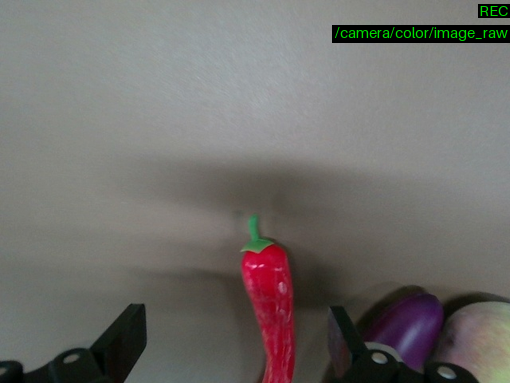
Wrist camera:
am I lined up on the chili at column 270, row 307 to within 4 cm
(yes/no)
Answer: Yes
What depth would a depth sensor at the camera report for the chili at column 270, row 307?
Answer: 20.7 cm
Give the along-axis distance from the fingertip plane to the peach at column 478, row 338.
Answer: 1.8 cm
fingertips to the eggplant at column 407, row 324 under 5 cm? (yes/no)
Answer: No
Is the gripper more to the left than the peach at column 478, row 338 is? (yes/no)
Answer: Yes
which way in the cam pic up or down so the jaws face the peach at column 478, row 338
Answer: Down
